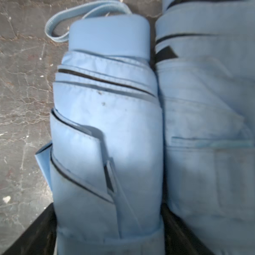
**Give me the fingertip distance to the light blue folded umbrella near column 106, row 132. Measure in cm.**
5.5 cm

